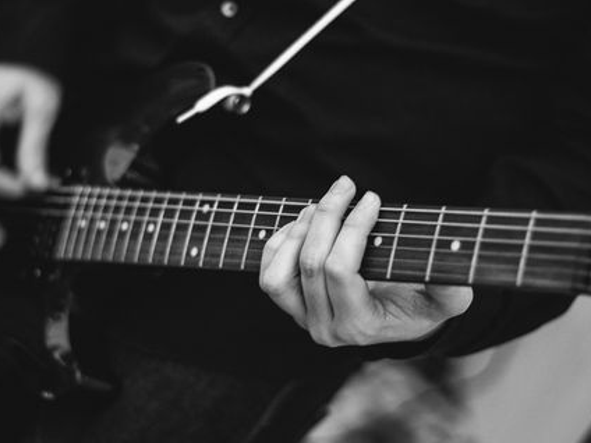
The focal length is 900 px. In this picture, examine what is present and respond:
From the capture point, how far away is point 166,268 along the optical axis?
1056 millimetres

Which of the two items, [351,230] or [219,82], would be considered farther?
[219,82]

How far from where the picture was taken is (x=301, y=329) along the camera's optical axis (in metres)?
1.03

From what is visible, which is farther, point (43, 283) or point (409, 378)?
point (409, 378)

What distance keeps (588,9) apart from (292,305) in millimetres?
466

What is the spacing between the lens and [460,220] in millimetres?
783

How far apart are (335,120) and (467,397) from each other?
1848mm

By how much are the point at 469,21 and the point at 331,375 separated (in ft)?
1.43

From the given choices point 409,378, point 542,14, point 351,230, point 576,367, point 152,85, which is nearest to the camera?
point 351,230

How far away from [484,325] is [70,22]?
0.75 meters

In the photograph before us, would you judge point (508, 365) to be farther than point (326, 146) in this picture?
Yes

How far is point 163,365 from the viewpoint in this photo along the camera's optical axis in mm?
1083

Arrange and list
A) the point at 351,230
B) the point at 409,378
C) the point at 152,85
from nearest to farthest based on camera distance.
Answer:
the point at 351,230 → the point at 152,85 → the point at 409,378

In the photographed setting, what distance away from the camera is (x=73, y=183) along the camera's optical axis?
1214mm

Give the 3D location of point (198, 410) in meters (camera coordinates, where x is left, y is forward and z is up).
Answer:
(0.11, 1.06, -0.22)

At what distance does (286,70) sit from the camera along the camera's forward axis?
1.05 meters

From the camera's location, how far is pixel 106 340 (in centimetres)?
114

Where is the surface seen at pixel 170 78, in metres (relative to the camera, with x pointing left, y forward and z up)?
(0.15, 1.10, 0.17)

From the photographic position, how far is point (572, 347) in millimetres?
2432

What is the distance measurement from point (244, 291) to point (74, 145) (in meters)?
0.40

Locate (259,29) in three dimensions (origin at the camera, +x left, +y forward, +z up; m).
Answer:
(0.04, 1.08, 0.23)

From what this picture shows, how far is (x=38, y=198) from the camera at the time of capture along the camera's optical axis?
124 centimetres

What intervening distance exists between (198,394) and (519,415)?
1.71m
